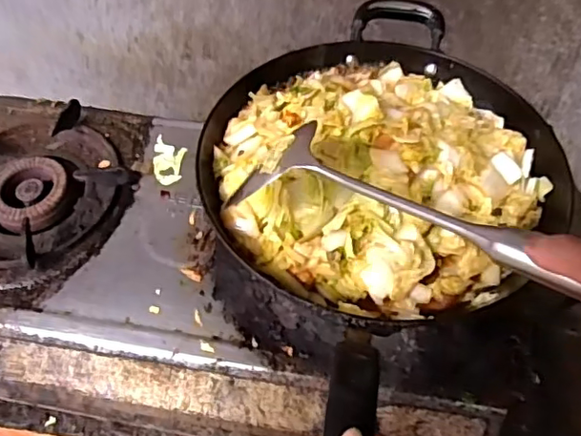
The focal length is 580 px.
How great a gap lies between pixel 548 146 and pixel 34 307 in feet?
1.832

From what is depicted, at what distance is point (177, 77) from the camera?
42.29 inches

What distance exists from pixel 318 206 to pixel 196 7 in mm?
569

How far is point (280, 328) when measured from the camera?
1.987ft

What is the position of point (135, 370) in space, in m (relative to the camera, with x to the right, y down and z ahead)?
(-0.163, 0.161, 0.599)

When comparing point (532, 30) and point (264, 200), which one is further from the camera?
point (532, 30)

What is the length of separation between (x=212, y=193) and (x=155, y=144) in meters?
0.238

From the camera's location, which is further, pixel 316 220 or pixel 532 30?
pixel 532 30

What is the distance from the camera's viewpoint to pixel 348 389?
0.385 metres

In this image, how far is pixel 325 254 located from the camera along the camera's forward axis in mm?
513

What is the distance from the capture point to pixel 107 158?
74.8 centimetres

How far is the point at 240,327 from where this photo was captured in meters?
0.603

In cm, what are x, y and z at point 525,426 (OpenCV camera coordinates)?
(25.2, 22.6, 63.0)

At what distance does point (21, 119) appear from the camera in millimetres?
776

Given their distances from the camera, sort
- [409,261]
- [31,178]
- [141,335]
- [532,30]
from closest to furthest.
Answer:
[409,261] < [141,335] < [31,178] < [532,30]

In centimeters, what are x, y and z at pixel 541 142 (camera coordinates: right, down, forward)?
(25.0, -7.5, 59.2)

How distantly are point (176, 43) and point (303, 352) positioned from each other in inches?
25.32

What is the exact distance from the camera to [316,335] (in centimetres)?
59.8

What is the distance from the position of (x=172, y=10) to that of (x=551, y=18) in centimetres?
58.7

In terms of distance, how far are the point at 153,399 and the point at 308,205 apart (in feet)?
0.910

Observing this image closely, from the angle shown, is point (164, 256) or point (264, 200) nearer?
point (264, 200)

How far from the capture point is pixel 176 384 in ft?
1.966

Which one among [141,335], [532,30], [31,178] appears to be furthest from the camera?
[532,30]
